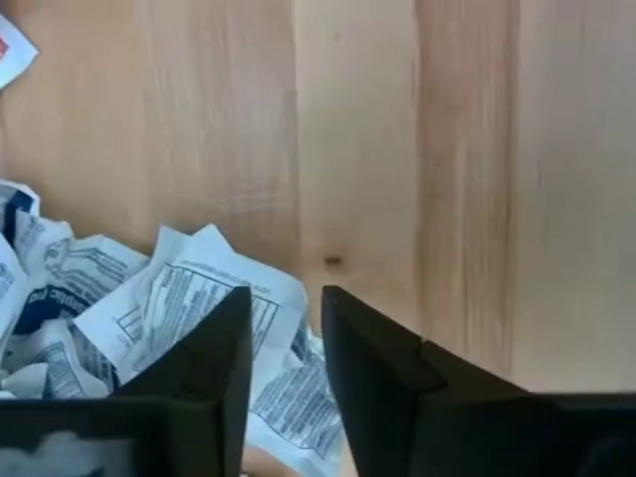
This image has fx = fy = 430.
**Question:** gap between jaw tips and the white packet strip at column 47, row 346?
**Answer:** roughly 7.6 centimetres

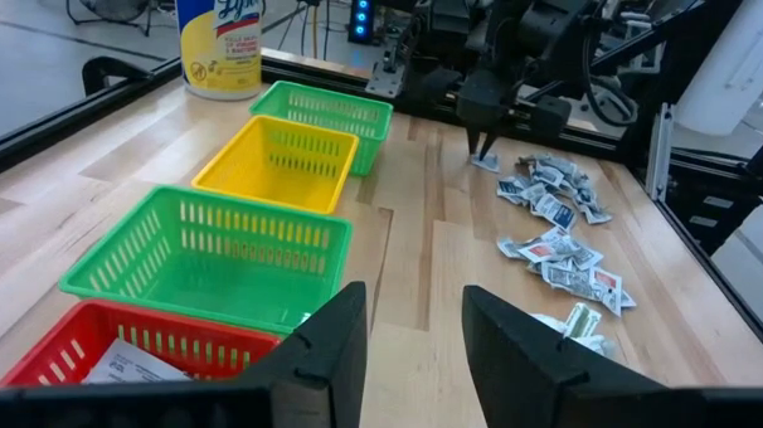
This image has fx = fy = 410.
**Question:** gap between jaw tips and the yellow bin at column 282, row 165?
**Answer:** roughly 37.7 centimetres

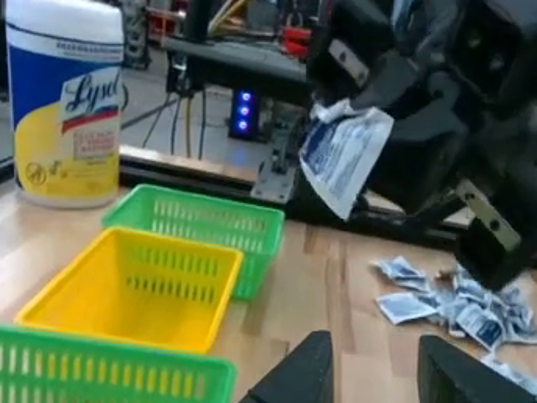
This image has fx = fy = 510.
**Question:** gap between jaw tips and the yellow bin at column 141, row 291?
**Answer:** roughly 36.7 centimetres

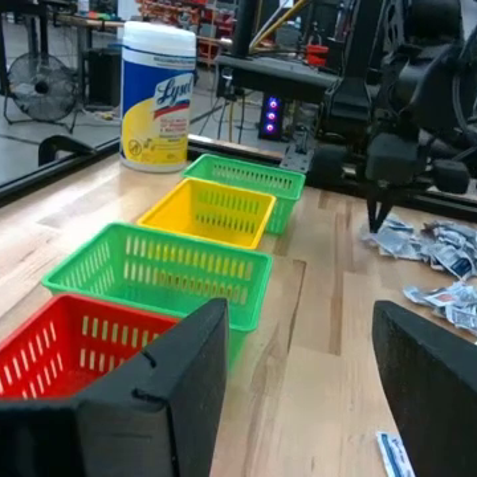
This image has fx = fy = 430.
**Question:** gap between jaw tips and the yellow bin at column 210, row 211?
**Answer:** roughly 39.7 centimetres

